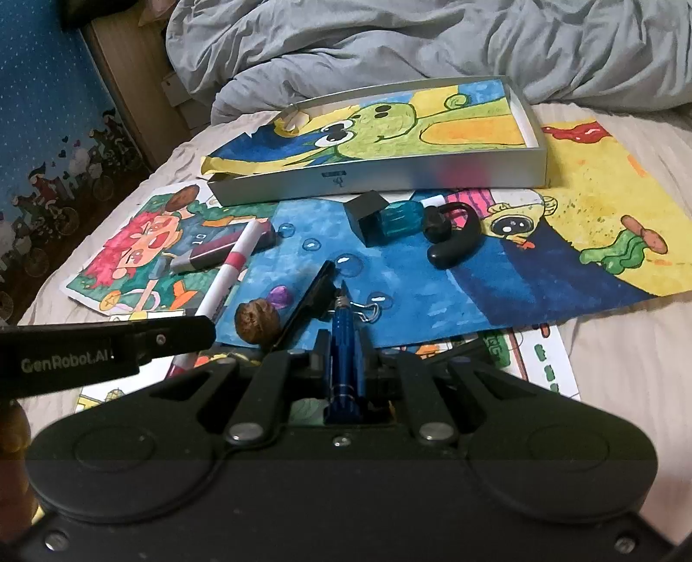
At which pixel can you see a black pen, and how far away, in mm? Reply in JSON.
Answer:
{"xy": [309, 302], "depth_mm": 207}

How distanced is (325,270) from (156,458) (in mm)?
187

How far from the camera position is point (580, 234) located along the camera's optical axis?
188 millimetres

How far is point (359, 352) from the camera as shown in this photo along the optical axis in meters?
0.110

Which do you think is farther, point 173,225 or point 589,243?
point 173,225

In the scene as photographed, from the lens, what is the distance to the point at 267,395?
6.9 centimetres

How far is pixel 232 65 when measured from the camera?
0.623 metres

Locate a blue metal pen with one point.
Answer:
[343, 341]

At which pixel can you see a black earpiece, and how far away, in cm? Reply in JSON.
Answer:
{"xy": [451, 235], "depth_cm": 22.0}

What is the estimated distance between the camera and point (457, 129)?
13.29 inches

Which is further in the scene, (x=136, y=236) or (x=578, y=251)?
(x=136, y=236)

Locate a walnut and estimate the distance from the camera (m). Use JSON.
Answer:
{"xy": [255, 319], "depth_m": 0.191}

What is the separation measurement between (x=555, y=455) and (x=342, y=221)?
250mm

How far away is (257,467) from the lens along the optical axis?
4.5 cm

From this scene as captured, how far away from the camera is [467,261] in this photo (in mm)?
205

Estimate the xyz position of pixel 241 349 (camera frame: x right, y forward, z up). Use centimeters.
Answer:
(-7.1, 20.7, -5.7)

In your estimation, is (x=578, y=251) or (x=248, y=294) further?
(x=248, y=294)

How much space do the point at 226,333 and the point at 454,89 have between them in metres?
0.426

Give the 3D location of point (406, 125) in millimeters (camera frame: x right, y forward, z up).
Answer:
(78, 378, 179)

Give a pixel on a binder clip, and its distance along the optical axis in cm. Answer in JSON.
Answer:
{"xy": [367, 309], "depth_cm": 20.3}

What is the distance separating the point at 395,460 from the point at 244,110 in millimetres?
761

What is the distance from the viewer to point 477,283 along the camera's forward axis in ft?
0.624
